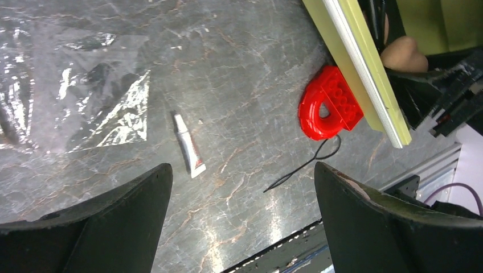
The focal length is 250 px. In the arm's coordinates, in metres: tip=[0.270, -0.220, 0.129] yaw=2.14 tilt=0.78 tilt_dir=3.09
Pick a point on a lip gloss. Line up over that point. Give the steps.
Lip gloss: pixel (196, 167)
Spot straight below the gripper: (185, 129)
Offset right in the picture ~ 0.009 m
Offset up in the picture ~ -0.044 m
Picture right, in the arm's axes = (cos(yaw), sin(yaw)) = (cos(2.14), sin(2.14)) = (-0.539, 0.842)
Picture up, in the arm's axes = (-sin(yaw), cos(yaw)) = (-0.842, -0.539)
Move = offset right * picture right + offset up * picture up = 0.009 * (-0.539, 0.842) + (-0.044) * (-0.842, -0.539) = (0.032, 0.031) m
Target = tip + move = (0.270, -0.220) + (0.032, 0.031) = (0.302, -0.189) m
Distance to move = sqrt(0.032**2 + 0.031**2) = 0.045 m
Lined up to begin with (within 0.02 m)? 0.045 >= 0.02, so no
